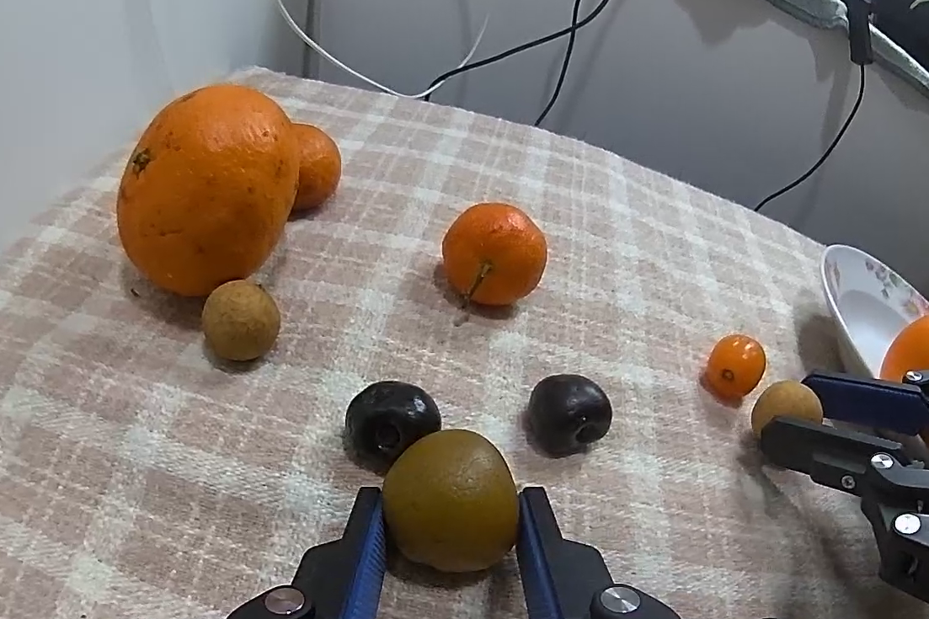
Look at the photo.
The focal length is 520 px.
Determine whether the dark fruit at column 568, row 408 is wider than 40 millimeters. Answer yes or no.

No.

